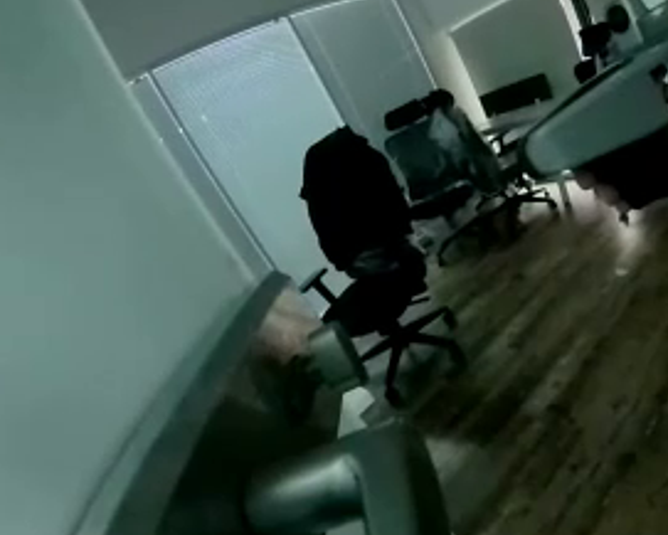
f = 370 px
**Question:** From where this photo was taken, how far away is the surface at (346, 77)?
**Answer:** 322.9 cm, roughly.

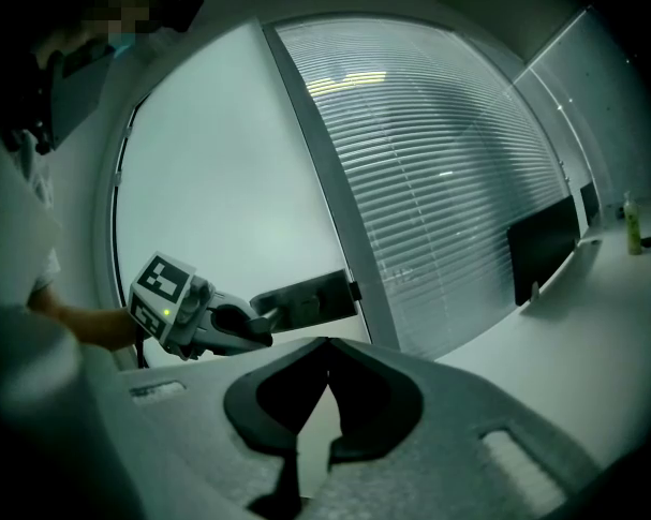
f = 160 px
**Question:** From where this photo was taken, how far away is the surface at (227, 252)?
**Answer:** 35.6 cm, roughly.

